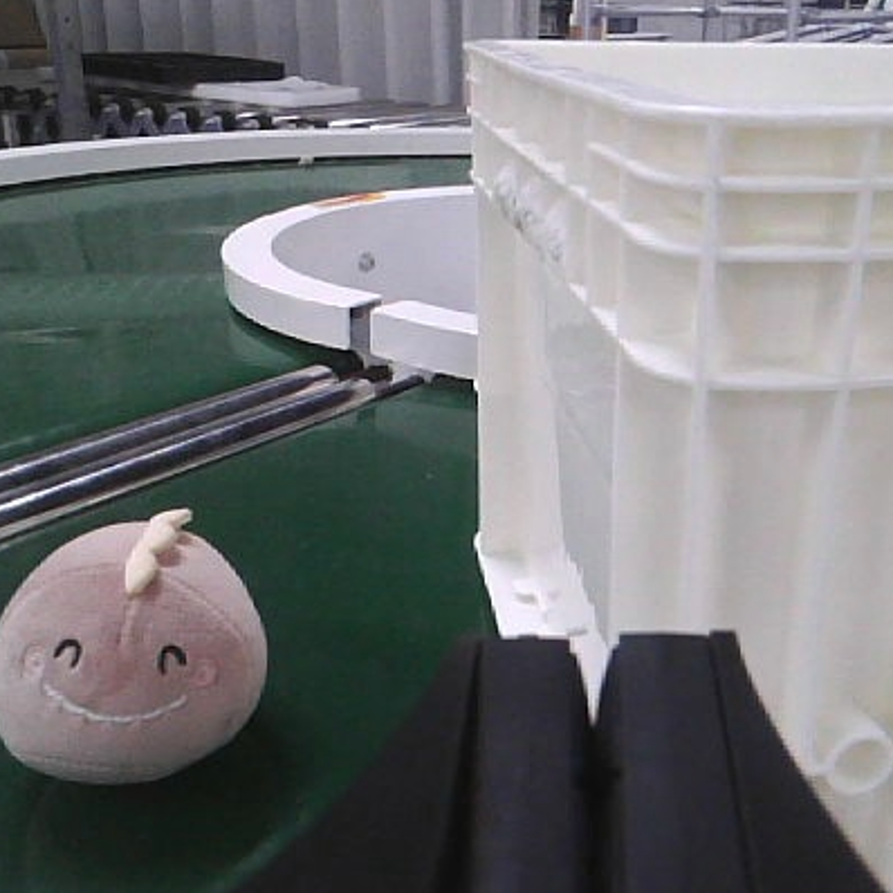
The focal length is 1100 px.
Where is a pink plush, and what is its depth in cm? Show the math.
Pixel: (129, 647)
Opposite edges: (65, 547), (176, 769)
Size in the image = sqrt((176 - 65)^2 + (769 - 547)^2) = 248 px
Real size: about 7.7 cm
Distance = focal length * real size / size in the image = 1100 * 7.7 / 248 = 34.2 cm
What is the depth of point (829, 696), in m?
0.25
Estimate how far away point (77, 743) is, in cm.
33.1
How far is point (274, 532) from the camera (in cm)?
52.8
